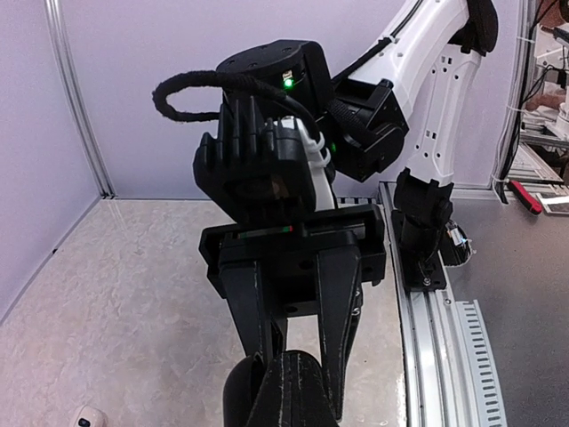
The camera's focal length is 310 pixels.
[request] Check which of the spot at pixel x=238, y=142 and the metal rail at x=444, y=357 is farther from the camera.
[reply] the metal rail at x=444, y=357
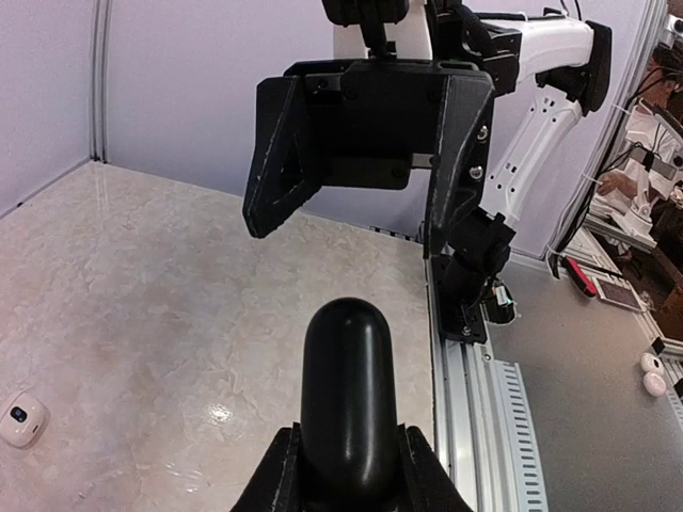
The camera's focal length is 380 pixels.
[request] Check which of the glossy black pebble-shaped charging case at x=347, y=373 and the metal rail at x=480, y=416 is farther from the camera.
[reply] the metal rail
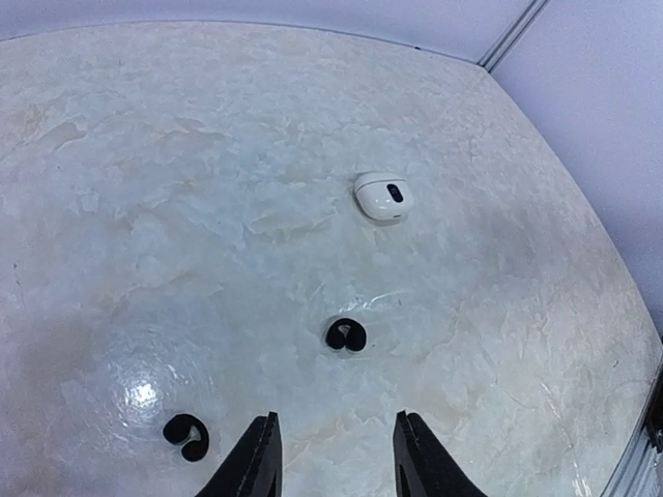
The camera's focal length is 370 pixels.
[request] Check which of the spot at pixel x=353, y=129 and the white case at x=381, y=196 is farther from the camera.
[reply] the spot at pixel x=353, y=129
